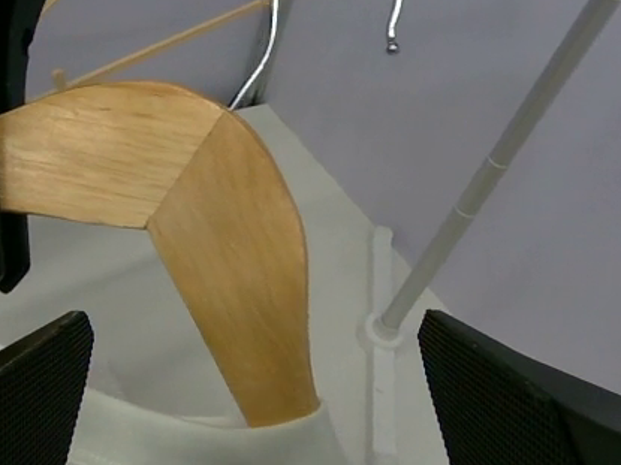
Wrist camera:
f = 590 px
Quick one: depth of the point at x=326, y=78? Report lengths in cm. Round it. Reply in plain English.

It's roughly 91 centimeters from the lens.

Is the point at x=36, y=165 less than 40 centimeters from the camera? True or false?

True.

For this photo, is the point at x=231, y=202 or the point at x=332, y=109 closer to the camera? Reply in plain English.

That would be the point at x=231, y=202.

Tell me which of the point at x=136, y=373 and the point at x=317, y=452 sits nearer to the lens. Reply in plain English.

Should be the point at x=317, y=452.

